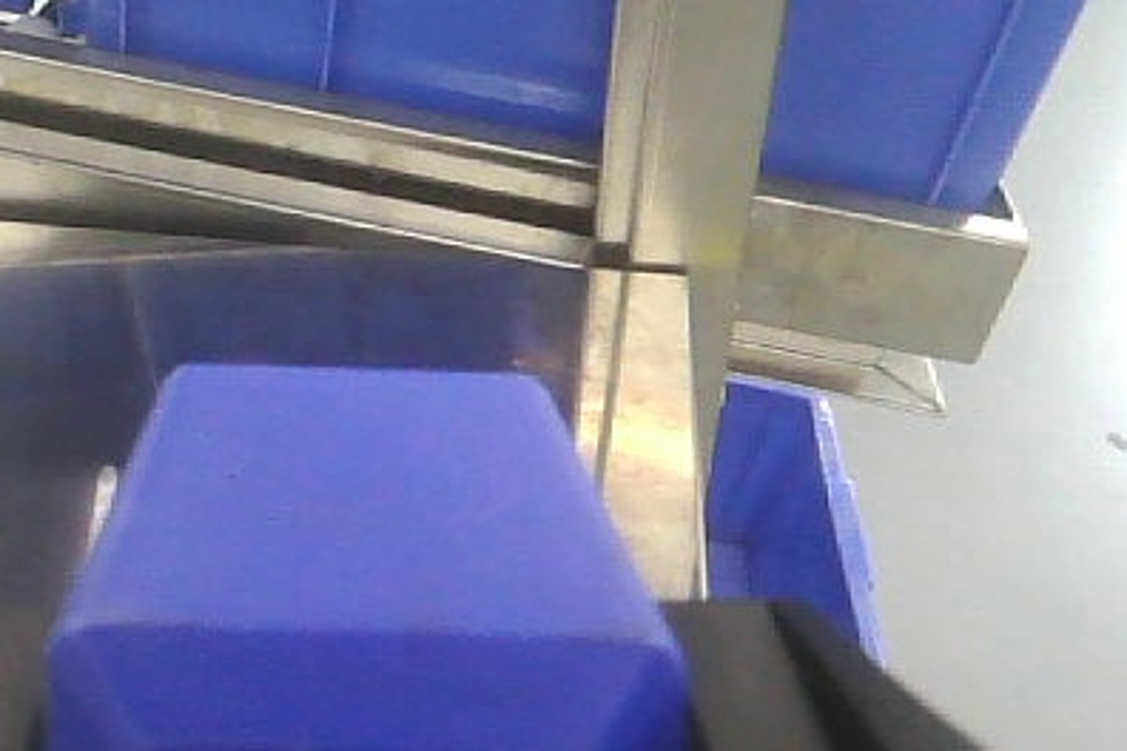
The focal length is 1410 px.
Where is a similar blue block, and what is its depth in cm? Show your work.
Pixel: (368, 689)
Opposite edges: (52, 706), (684, 706)
Span in pixels = 684 - 52 = 632 px
Real span: about 4.2 cm
Distance from the camera = focal length * real span / span in pixels = 1410 * 4.2 / 632 = 9.4 cm
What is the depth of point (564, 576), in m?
0.100
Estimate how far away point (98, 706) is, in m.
0.087
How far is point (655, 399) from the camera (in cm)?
53.4
